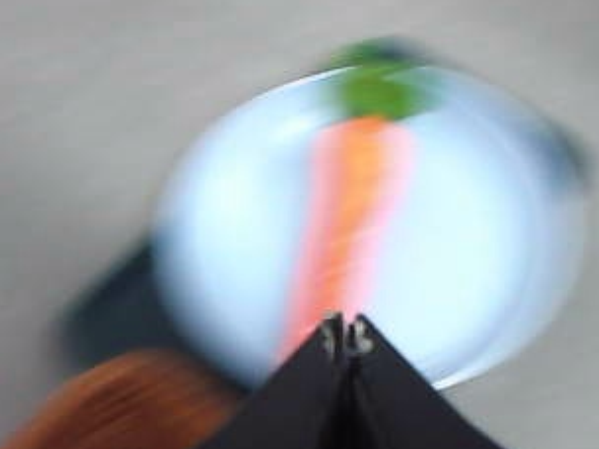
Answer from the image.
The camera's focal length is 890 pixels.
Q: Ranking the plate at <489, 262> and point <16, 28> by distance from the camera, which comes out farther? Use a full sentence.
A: Comparing point <16, 28> and the plate at <489, 262>, the more distant object is point <16, 28>.
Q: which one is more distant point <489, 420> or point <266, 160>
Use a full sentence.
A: Comparing point <266, 160> and point <489, 420>, the more distant object is point <266, 160>.
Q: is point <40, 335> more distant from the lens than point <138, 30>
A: No.
